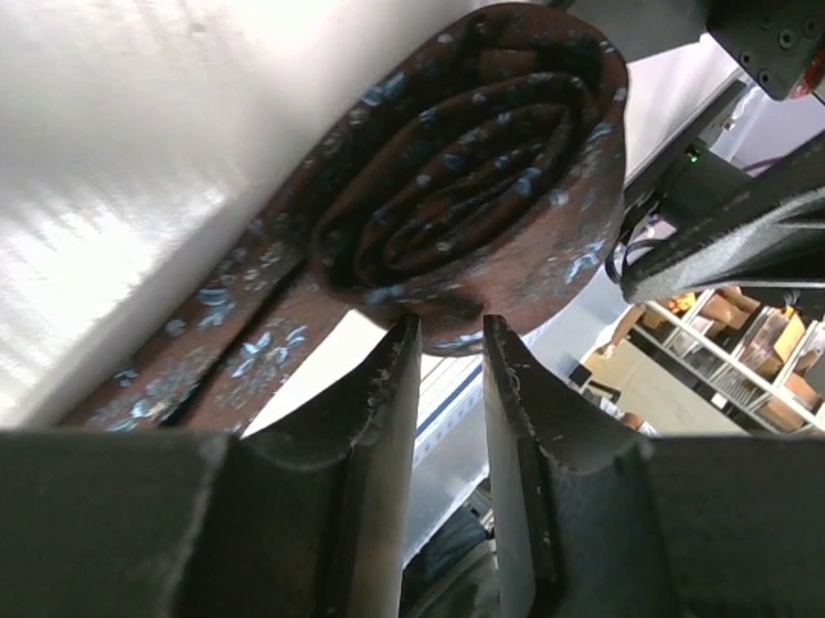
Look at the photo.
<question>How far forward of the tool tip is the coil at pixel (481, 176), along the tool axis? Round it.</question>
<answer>0.02 m</answer>
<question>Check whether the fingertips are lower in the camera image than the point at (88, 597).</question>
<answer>no</answer>
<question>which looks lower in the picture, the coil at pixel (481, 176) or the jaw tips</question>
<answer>the jaw tips</answer>
